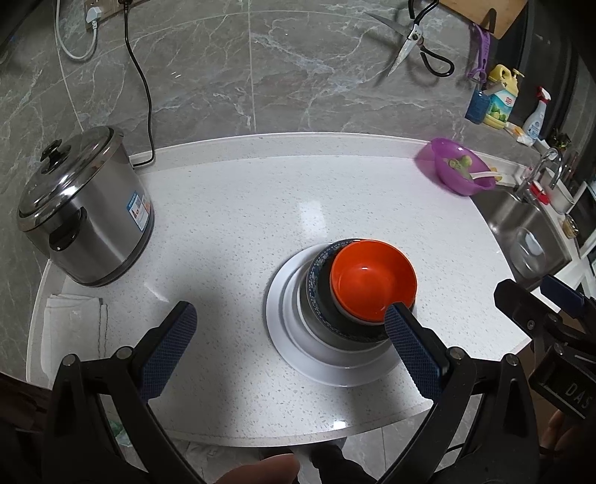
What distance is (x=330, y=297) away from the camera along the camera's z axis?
254 millimetres

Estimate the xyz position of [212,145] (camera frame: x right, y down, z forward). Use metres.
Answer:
(-0.186, -0.225, 0.468)

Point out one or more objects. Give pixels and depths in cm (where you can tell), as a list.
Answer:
- steel pot (82, 216)
- white plate (282, 328): 29.2 cm
- dark blue-patterned bowl (320, 298): 26.0 cm

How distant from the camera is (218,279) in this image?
1.105 ft

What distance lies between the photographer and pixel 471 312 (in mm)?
305

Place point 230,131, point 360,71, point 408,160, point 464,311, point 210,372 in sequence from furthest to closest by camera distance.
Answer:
point 408,160 → point 230,131 → point 360,71 → point 464,311 → point 210,372

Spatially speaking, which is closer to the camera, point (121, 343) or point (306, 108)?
point (121, 343)

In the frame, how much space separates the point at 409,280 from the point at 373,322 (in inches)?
2.91

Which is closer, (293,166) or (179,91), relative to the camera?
(179,91)

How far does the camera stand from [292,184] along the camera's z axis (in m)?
0.470

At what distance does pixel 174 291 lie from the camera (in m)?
0.319

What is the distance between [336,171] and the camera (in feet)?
1.658

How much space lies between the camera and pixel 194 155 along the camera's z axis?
1.563 ft

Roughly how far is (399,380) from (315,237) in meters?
0.268

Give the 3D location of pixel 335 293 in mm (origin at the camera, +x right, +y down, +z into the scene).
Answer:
(47, 56, 245)

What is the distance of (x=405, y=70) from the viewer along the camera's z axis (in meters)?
0.361

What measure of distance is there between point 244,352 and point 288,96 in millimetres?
476

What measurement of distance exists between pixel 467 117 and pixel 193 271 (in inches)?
31.98
